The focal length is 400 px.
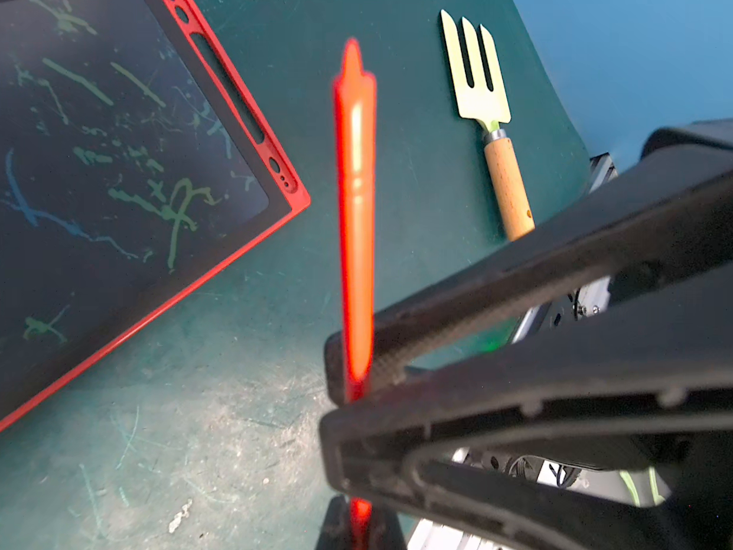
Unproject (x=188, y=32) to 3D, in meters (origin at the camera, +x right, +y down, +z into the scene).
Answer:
(-0.091, -0.116, 0.200)

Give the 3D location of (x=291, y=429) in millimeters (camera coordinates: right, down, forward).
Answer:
(-40, 77, 211)

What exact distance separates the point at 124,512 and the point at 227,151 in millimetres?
161

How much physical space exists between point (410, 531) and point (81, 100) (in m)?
0.280

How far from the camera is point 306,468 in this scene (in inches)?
8.39

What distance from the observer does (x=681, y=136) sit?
0.080 meters

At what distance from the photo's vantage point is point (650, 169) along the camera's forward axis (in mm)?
75

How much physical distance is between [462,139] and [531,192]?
99mm

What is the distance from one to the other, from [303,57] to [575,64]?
0.333 m

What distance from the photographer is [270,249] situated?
0.705 ft

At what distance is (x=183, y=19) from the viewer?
0.201 m

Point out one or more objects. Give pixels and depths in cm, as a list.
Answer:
- shaft (355,185): 5.1 cm
- red-framed writing tablet (11,198): 15.1 cm

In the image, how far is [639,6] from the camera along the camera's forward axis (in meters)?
0.379

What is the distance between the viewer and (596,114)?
1.482 feet

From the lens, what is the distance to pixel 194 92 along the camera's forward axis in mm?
198

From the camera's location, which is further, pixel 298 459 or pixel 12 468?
pixel 298 459

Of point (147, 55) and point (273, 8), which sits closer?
point (147, 55)

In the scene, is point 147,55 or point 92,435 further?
point 147,55
